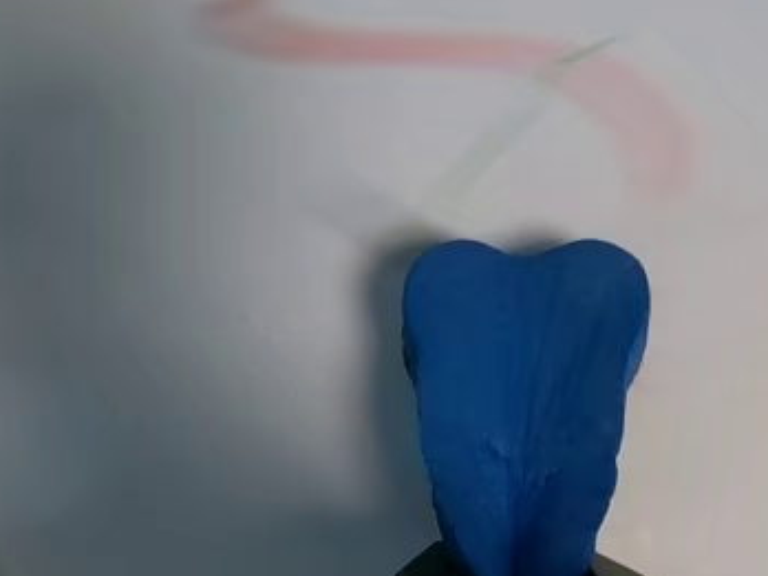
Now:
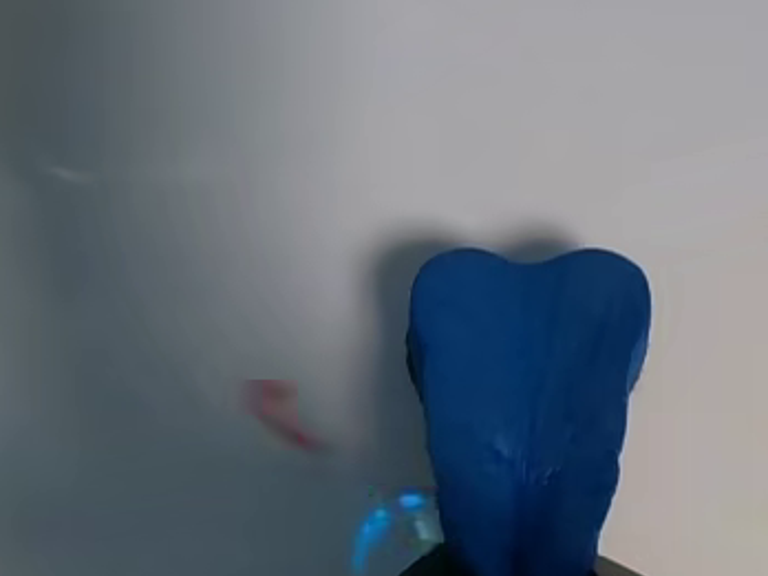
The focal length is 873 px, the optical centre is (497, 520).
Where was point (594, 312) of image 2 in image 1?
moved
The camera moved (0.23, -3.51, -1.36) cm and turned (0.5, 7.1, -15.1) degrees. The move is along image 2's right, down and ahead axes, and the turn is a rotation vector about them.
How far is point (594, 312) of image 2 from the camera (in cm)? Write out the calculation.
Same point in image 1: it moved, so can't triangulate
Estimated depth ≈ 12.9 cm
